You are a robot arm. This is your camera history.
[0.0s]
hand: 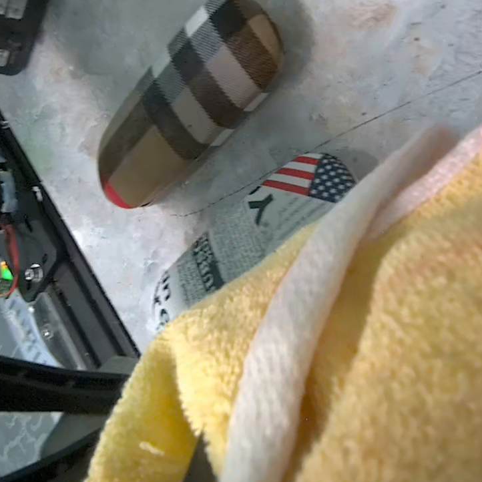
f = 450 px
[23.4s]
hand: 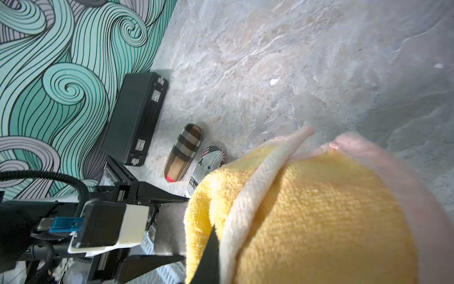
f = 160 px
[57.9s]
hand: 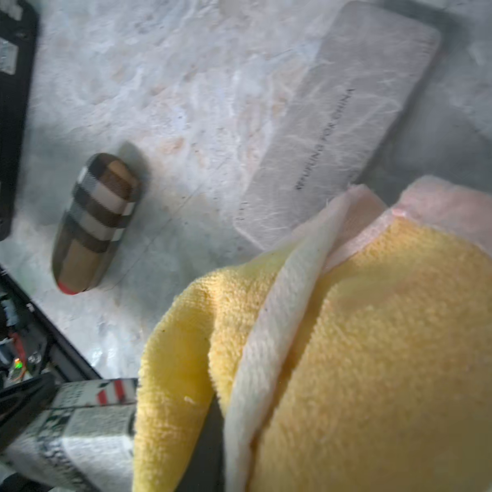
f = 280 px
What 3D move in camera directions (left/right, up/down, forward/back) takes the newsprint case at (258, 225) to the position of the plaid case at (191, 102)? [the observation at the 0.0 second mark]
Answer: 3.9 cm left, 6.7 cm up, 1.9 cm forward
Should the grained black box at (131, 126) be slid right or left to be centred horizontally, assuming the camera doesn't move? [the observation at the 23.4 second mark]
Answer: Right
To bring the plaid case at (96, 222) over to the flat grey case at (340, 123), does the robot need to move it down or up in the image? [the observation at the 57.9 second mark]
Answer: Up
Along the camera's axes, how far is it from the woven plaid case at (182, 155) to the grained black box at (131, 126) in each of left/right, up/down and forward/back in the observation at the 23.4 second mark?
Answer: 19.9 cm left, 7.9 cm up, 10.4 cm forward
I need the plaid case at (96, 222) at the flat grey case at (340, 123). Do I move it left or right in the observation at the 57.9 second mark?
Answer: Right
